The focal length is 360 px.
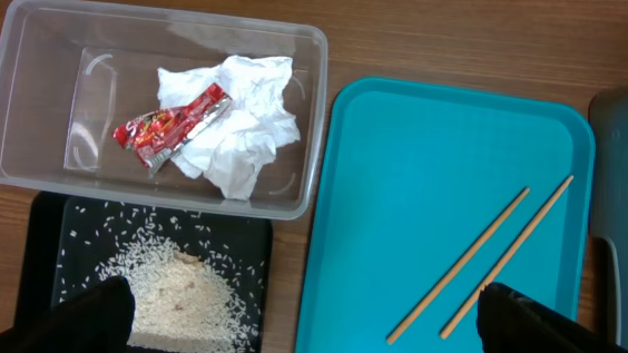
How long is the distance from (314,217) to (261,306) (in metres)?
0.120

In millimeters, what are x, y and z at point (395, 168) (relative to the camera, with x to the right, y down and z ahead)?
(96, -9, 429)

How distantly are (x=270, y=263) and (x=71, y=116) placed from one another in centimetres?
30.1

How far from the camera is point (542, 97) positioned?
0.435 m

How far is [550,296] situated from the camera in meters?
0.422

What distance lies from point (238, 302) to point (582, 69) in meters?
0.496

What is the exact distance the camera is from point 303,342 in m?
0.416

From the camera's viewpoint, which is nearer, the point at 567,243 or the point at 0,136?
the point at 0,136

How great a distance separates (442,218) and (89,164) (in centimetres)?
42.8

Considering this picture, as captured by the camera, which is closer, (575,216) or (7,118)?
(7,118)

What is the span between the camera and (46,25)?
0.378 meters

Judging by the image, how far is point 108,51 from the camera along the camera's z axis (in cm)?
43.5

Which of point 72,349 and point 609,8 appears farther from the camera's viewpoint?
point 609,8

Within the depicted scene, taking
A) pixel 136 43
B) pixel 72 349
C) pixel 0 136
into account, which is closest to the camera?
pixel 72 349

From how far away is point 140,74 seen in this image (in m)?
0.437

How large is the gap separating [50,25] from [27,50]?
3.9 cm

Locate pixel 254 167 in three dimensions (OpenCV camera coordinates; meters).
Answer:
(-0.068, -0.010, 0.414)

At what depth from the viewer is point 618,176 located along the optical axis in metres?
0.391

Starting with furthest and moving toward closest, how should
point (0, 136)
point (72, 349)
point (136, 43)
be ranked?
point (136, 43)
point (0, 136)
point (72, 349)

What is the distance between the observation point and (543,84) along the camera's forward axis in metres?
0.436

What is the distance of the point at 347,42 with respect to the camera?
0.439m

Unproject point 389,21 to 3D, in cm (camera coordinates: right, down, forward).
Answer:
(9.2, -19.0, 44.0)

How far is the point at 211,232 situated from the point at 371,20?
32.1cm
